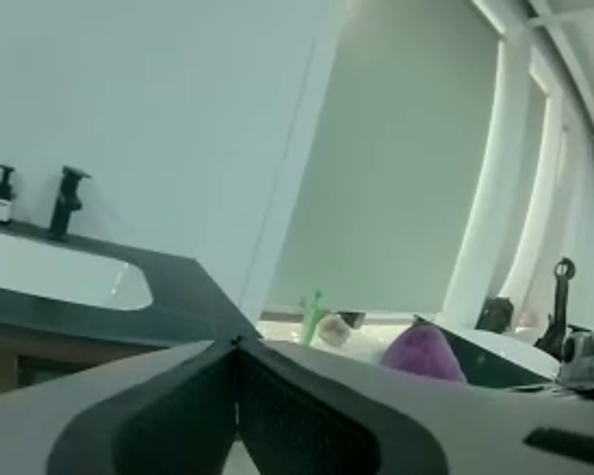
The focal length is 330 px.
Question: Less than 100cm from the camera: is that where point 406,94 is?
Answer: nope

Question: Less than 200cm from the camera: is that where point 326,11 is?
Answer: yep

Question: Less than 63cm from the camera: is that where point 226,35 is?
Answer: nope

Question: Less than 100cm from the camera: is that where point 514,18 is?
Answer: nope

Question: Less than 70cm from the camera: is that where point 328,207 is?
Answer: nope

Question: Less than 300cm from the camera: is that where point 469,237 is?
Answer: yep

